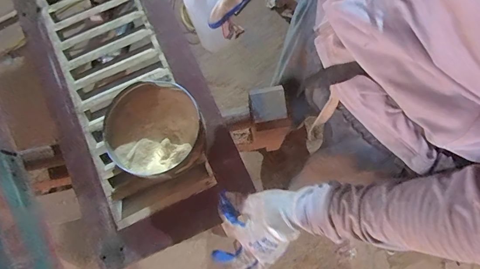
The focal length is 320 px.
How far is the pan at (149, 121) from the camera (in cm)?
50.6
